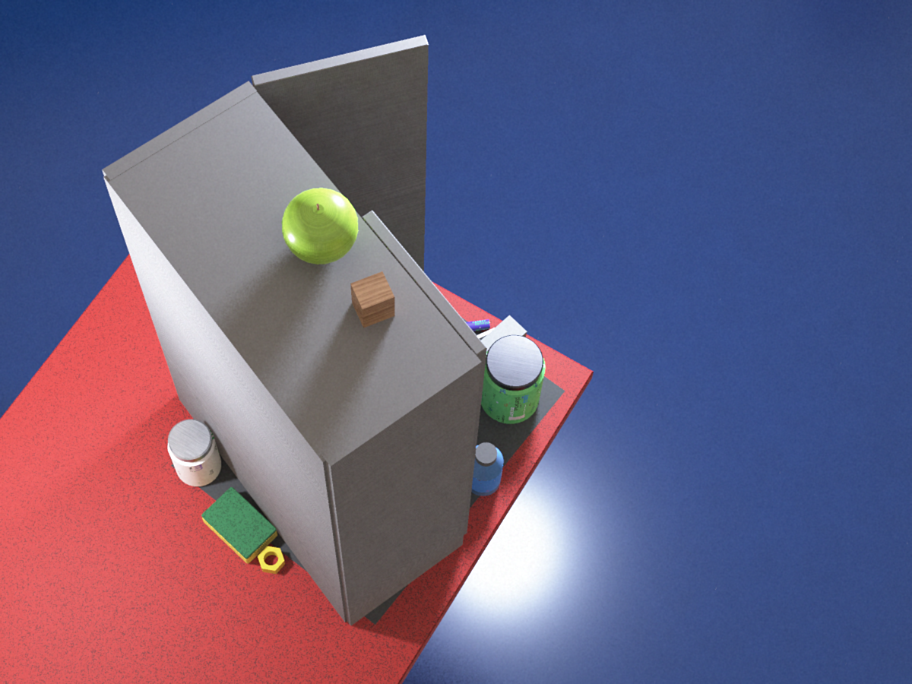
Which of these two is further from the camera: the nut near (268,552), the spot at (239,17)?
Options: the nut near (268,552) | the spot at (239,17)
the spot at (239,17)
Taking depth into account, what's the distance between the spot at (476,467) and the nut near (268,552)?
Options: 1.6 feet | 2.6 feet | 1.0 feet | 4.0 feet
1.0 feet
Range to the jar near (194,452)?
Options: 4.7 feet | 7.2 feet | 3.0 feet
7.2 feet
Measure how much further back the spot at (191,105) is relative to the spot at (216,519).
Options: 2.6 feet | 4.0 feet
4.0 feet
Let me know whether the bottle near (486,470) is farther from the camera than 14 feet.
Options: No | Yes
No
In this picture, how far from the camera is the spot at (908,498)?
Options: 7.2 feet | 10.3 feet
10.3 feet
Depth reading at the spot at (185,60)?
Options: 6.9 feet | 4.1 feet | 11.5 feet | 19.4 feet
11.5 feet
How far is the spot at (477,479) from me, looking through this camera?
Options: 12.5 feet | 4.3 feet | 7.3 feet
7.3 feet
